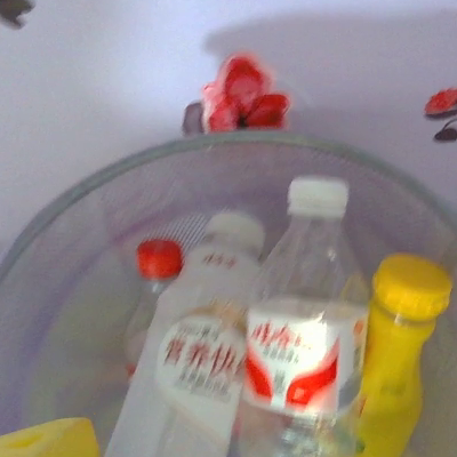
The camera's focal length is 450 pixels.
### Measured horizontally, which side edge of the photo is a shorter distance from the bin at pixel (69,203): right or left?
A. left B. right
A

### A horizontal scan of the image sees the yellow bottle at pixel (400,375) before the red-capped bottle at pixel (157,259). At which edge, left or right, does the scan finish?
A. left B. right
A

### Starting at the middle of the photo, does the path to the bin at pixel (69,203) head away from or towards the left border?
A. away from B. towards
B

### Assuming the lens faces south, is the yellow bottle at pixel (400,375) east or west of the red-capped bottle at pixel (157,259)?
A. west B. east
A

